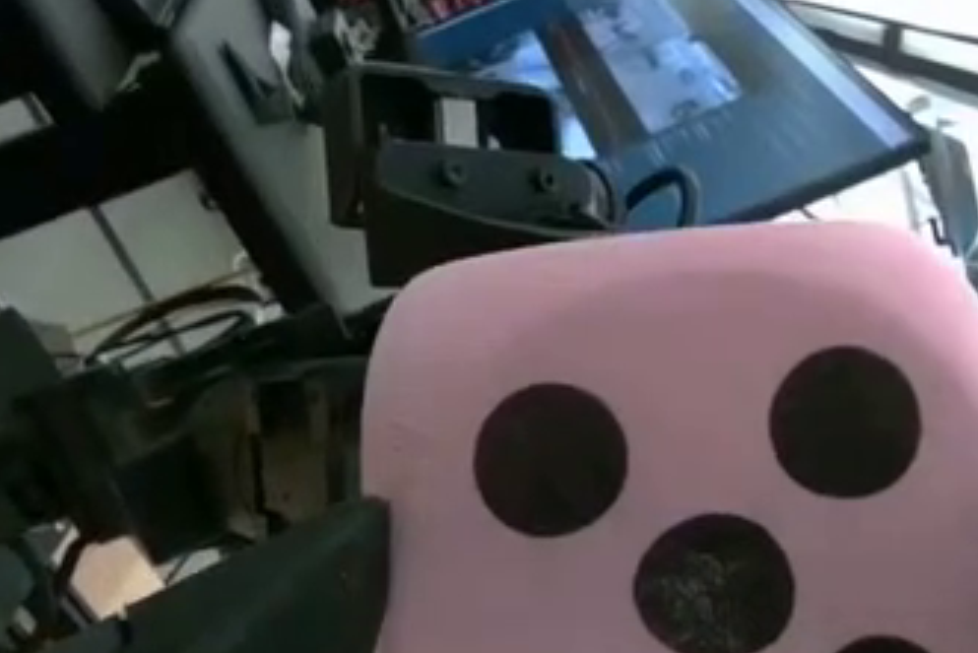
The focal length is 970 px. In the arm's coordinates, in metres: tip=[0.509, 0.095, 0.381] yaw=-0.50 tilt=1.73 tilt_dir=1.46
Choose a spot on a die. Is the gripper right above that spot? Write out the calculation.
Die: pixel (698, 441)
Spot straight below the gripper: (718, 539)
Gap right in the picture ≈ -0.011 m
Gap up in the picture ≈ -0.003 m
Picture right, in the arm's axes = (cos(yaw), sin(yaw)) = (cos(-0.50), sin(-0.50)) = (0.878, -0.479)
Picture up, in the arm's axes = (-sin(yaw), cos(yaw)) = (0.479, 0.878)
Move = gap right × picture right + gap up × picture up = -0.011 × (0.878, -0.479) + (-0.003) × (0.479, 0.878) = (-0.011, 0.003) m
Target = tip + move = (0.509, 0.095) + (-0.011, 0.003) = (0.498, 0.098) m
Length of the move = √((-0.011)² + 0.003²) = 0.011 m
Lined up (within 0.02 m)? 0.011 < 0.02, so yes
